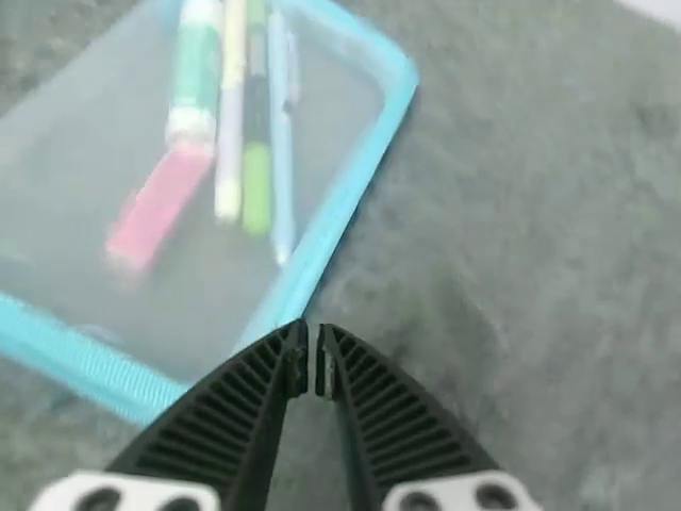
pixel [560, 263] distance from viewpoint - 24.0 cm.
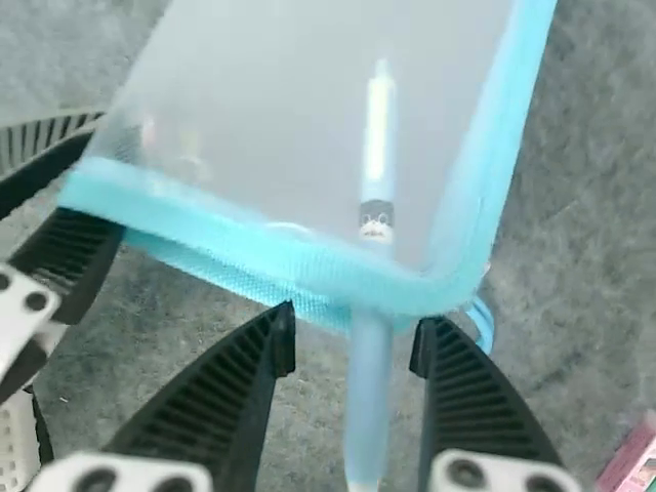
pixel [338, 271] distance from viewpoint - 13.8 cm.
